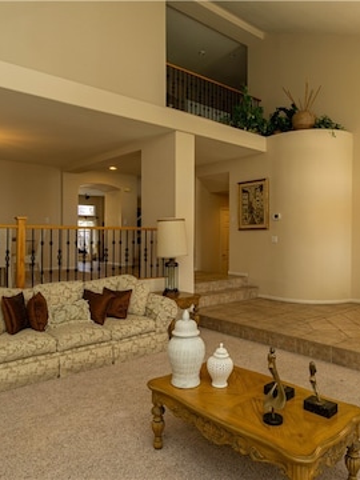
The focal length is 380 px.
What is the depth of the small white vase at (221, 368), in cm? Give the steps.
Endpoints: (215, 349), (226, 387)
Actual span ≈ 25.3 cm
Apparent span = sqrt((226 - 215)^2 + (387 - 349)^2) = 40 px
Depth = focal length * actual span / apparent span = 380 * 25.3 / 40 = 240.3 cm
